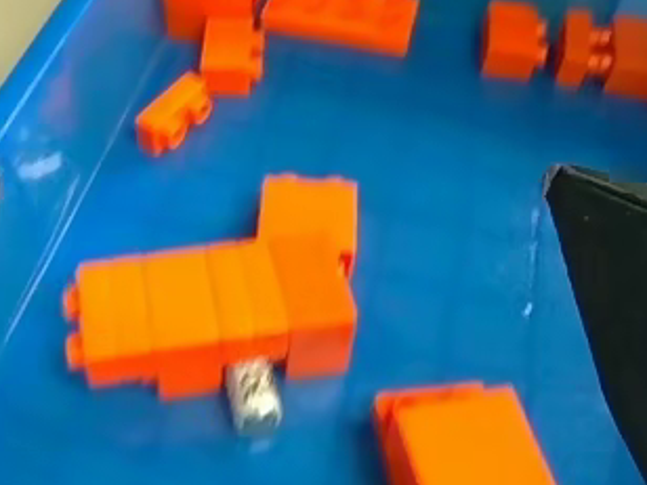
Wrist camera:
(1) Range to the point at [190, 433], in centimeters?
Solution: 22.6 centimeters.
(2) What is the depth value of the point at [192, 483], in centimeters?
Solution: 21.8 centimeters.
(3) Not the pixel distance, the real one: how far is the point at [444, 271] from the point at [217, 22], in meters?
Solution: 0.126 meters.
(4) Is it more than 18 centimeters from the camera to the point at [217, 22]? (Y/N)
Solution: Y.
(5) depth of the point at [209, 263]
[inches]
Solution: 8.8 inches.
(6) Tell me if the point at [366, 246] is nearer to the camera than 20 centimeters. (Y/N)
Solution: N.
